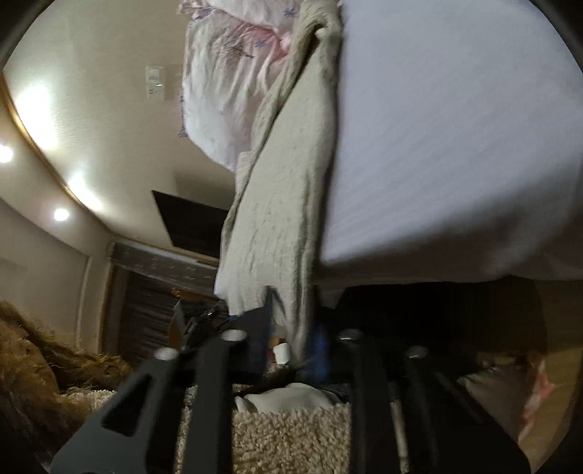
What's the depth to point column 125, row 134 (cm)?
82.1
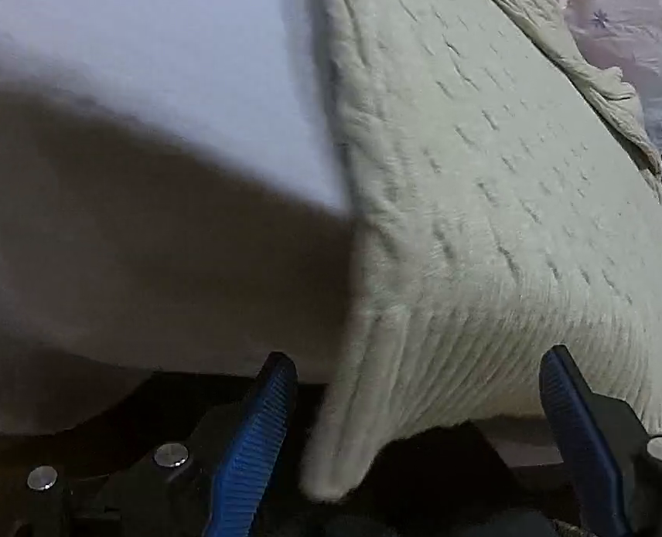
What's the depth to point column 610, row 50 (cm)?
48.2
